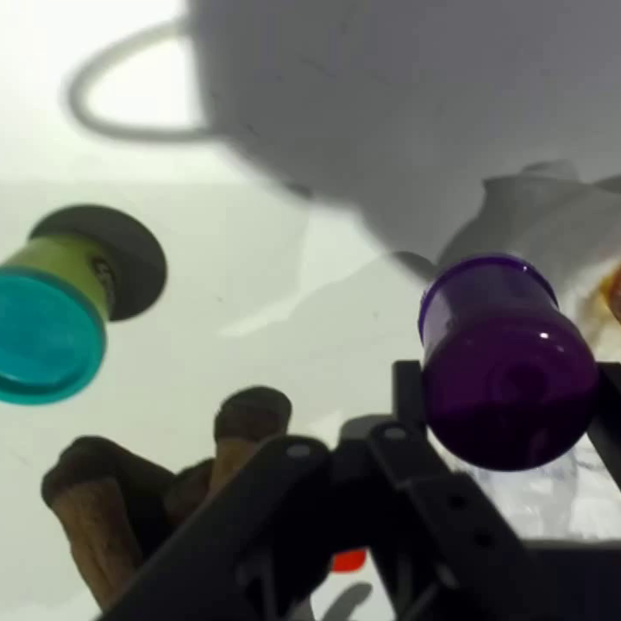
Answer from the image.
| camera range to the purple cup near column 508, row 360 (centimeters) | 15.3 |
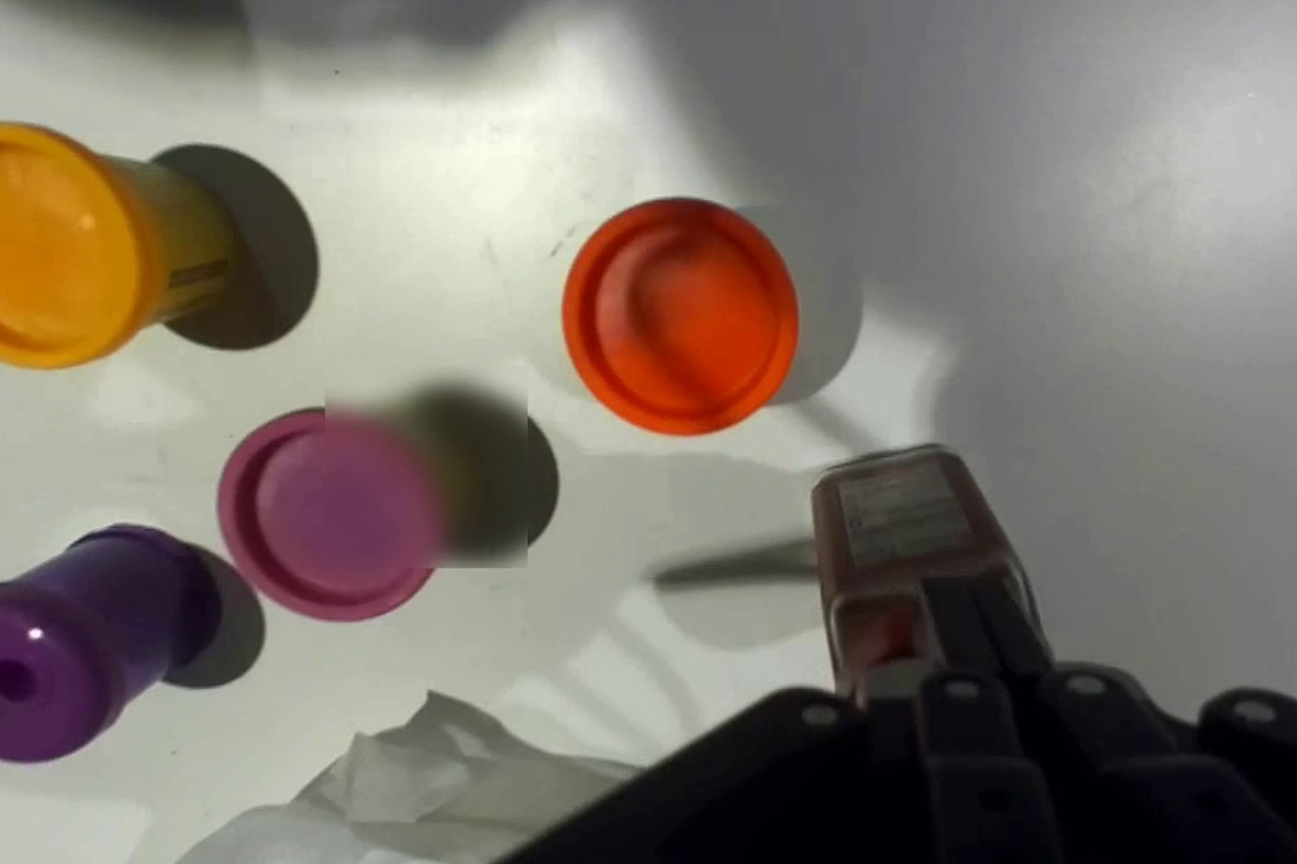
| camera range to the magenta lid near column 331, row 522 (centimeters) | 23.7 |
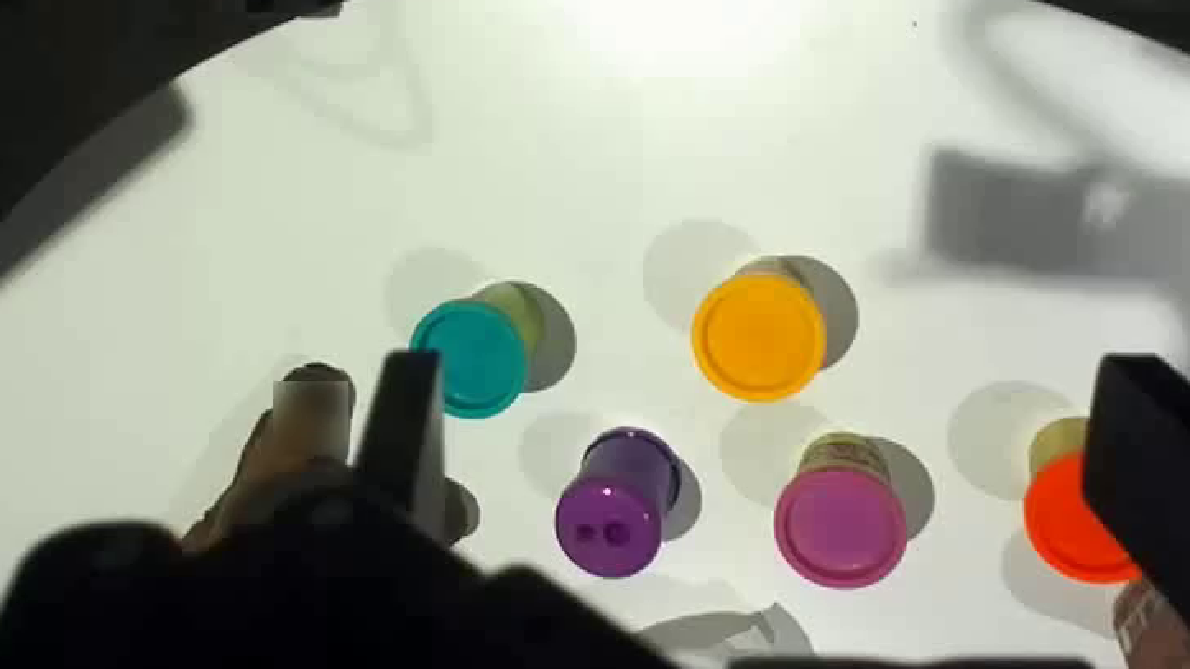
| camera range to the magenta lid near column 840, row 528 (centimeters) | 47.6 |
